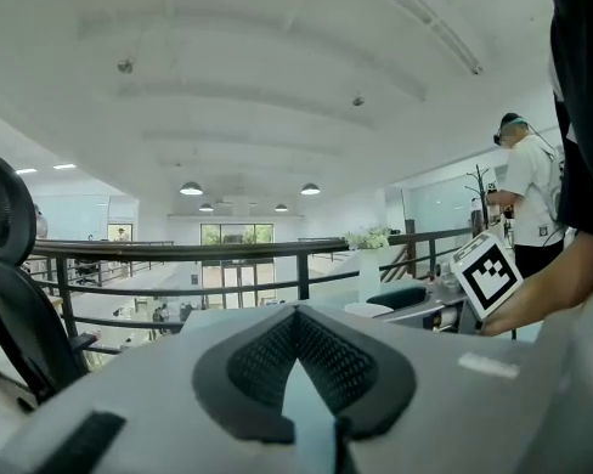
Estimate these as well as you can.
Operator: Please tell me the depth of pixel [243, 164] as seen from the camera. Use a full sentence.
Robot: In this image, the depth of pixel [243, 164] is roughly 5.22 m.
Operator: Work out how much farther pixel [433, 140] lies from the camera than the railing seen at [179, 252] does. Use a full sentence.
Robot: The range offset of pixel [433, 140] beyond the railing seen at [179, 252] is 1.81 m.
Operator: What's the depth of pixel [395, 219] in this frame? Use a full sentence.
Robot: The distance between the lens and pixel [395, 219] is 5.04 m.
